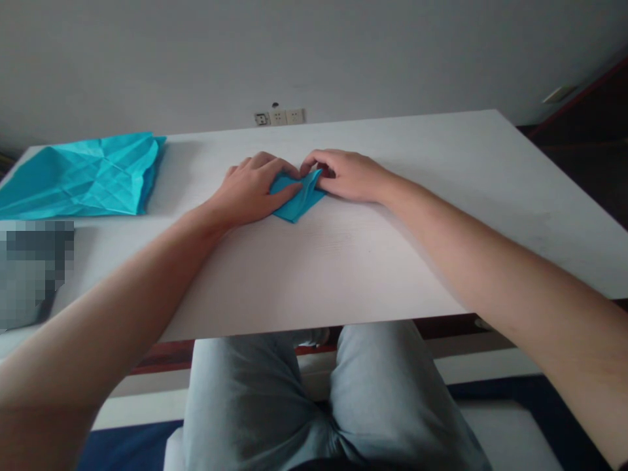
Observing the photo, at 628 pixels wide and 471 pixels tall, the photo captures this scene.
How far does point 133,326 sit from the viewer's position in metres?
0.183

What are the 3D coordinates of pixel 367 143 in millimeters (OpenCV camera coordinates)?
(92, -213, 363)

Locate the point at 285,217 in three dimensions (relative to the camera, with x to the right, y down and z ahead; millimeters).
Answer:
(-39, -31, 272)

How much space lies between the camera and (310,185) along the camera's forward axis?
0.911 feet

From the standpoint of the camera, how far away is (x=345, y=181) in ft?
0.863

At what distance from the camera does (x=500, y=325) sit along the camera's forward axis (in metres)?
0.196

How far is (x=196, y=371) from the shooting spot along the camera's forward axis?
13.73 inches

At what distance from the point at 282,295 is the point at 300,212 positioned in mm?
141

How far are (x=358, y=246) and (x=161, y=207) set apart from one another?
0.291 meters

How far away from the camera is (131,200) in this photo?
28.2 centimetres

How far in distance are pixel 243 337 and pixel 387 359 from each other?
0.854 ft

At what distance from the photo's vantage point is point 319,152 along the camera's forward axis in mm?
280

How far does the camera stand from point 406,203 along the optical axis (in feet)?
0.774

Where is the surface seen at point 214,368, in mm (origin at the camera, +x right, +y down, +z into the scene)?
(-173, 304, 338)

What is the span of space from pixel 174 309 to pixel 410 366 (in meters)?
0.376

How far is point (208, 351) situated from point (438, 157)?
0.603 m

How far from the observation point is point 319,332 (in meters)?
0.694
